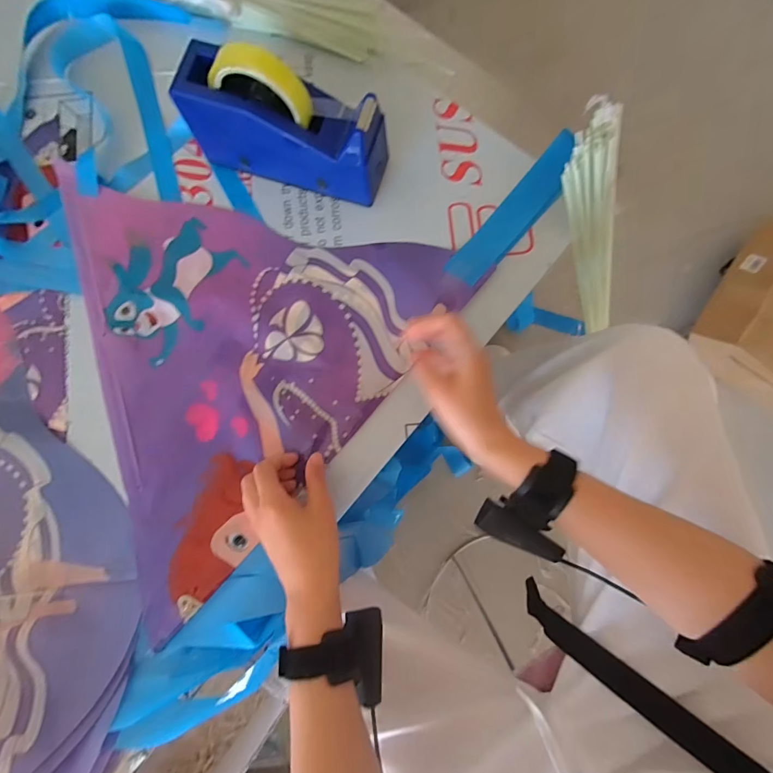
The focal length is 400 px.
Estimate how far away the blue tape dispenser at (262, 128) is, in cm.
41.3
